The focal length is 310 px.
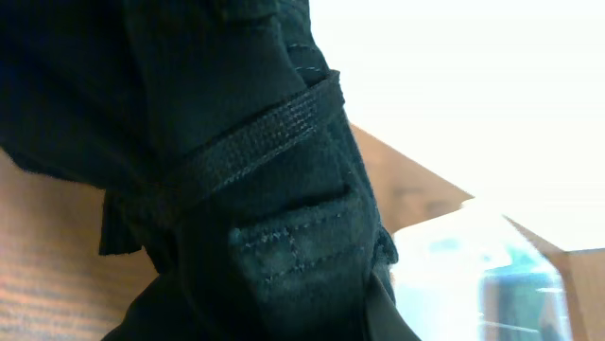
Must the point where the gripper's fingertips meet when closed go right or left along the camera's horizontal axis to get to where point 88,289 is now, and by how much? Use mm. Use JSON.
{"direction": "left", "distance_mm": 174}

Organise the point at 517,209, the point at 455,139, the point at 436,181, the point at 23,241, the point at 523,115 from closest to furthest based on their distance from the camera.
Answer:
the point at 23,241, the point at 523,115, the point at 455,139, the point at 436,181, the point at 517,209

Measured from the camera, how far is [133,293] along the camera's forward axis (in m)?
0.263

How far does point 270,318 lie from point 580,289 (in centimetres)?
128.8

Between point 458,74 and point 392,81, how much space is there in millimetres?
88

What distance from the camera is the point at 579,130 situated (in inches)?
19.37

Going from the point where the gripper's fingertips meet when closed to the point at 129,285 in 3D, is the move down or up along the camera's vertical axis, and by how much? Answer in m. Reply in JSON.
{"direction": "down", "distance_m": 0.065}

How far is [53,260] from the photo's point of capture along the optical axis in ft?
0.782

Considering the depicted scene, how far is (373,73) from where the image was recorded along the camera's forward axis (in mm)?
434

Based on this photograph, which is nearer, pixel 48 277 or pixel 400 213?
pixel 48 277

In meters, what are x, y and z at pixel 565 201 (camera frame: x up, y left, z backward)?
(-0.073, -0.628, -0.730)

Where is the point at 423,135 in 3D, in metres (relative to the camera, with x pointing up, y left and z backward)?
(0.063, -0.215, -0.552)

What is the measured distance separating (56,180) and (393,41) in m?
0.384

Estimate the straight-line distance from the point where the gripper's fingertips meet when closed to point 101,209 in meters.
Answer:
0.248

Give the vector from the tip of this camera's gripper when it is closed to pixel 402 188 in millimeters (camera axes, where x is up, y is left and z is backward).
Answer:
(2, -180, -467)

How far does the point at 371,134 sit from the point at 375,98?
0.092 meters

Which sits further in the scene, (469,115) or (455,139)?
(455,139)

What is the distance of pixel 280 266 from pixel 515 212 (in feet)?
3.113

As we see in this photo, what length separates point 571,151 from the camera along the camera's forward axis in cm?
54.5

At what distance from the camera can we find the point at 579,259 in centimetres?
98.0

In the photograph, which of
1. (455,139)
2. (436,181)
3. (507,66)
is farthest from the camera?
(436,181)

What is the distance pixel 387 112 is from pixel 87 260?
0.439m

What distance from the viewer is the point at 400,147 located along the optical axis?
1.936 feet

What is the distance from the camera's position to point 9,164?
24.0cm

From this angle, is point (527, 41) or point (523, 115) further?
point (523, 115)

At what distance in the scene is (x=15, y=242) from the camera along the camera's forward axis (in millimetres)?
228

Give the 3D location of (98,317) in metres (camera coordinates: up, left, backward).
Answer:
(-0.118, 0.166, -0.244)
